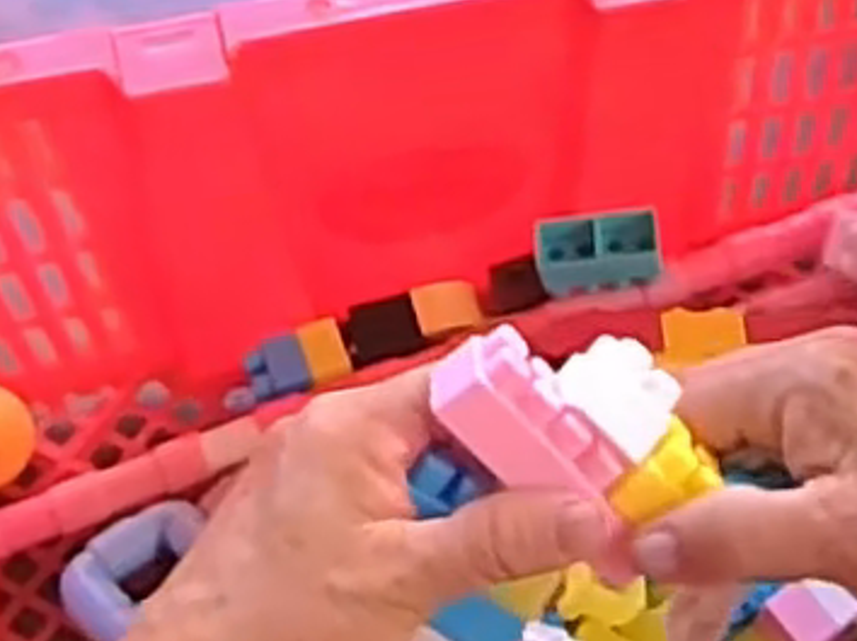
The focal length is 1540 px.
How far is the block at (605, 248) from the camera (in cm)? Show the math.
Edges: (535, 261), (659, 242)
Physical size ≈ 4.9 cm
Size in the image = √((659 - 535)² + (261 - 242)²) = 125 px
Distance = focal length · physical size / size in the image = 1540 · 4.9 / 125 = 60.4 cm
